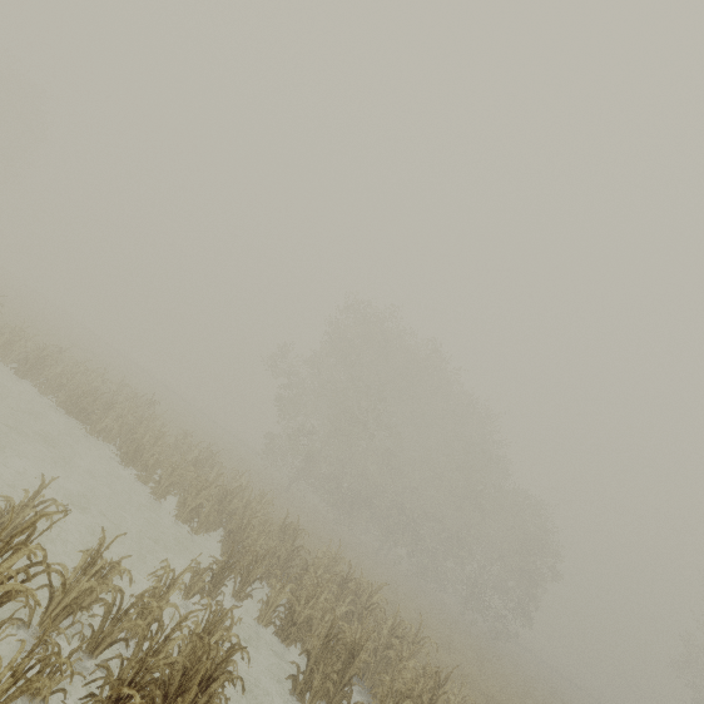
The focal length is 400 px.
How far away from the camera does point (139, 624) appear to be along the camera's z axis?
18.7ft

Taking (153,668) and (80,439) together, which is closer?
(153,668)

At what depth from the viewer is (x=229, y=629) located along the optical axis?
246 inches

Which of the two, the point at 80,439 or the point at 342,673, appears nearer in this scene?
the point at 342,673

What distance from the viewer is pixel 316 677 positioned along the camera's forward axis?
775 cm

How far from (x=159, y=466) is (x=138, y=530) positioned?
9.42ft

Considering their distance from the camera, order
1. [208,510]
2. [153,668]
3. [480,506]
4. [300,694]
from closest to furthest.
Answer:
[153,668]
[300,694]
[208,510]
[480,506]

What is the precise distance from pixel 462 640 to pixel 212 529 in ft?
64.5

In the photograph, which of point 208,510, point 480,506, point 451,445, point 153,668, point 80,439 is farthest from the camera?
point 451,445

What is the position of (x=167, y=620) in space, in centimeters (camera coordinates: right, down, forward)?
(-387, 569, 824)

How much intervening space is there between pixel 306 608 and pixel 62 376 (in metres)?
12.9

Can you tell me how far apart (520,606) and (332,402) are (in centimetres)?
2009

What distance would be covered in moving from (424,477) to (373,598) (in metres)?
24.5

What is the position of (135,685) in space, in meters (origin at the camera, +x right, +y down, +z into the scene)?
(-2.42, 3.76, 4.37)

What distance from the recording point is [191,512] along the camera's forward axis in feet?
41.7

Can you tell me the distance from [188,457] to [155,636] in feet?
41.9

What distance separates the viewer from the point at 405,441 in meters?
35.0

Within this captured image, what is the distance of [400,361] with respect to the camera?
1290 inches

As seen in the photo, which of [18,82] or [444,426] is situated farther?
[18,82]

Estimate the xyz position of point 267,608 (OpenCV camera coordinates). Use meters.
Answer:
(-2.07, 6.35, 9.64)
